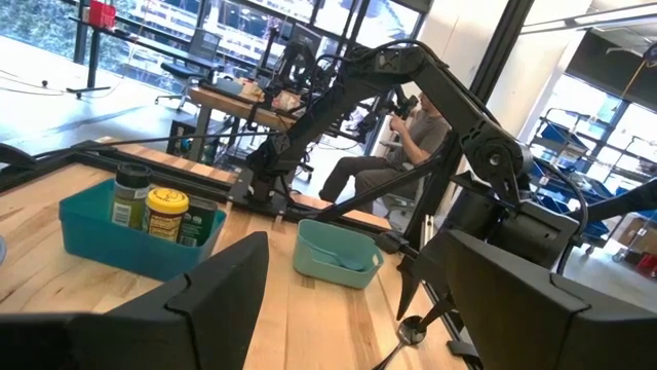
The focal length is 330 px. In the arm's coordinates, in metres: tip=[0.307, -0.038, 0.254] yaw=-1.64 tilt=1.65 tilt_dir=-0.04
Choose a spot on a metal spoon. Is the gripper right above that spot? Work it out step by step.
Metal spoon: pixel (412, 332)
Spot straight below the gripper: below the image
Gap right in the image ≈ 0.198 m
Gap up in the image ≈ 0.321 m
Image right, in the arm's axes = (cos(yaw), sin(yaw)) = (cos(-1.64), sin(-1.64)) = (-0.069, -0.998)
Image up, in the arm's axes = (-sin(yaw), cos(yaw)) = (0.998, -0.069)
Move = gap right · image right + gap up · image up = 0.198 · (-0.069, -0.998) + 0.321 · (0.998, -0.069) = (0.307, -0.220) m
Target = tip + move = (0.307, -0.038) + (0.307, -0.220) = (0.614, -0.258) m
Distance to move = √(0.307² + (-0.220)²) = 0.378 m
Lined up (within 0.02 m)? 0.378 ≥ 0.02, so no
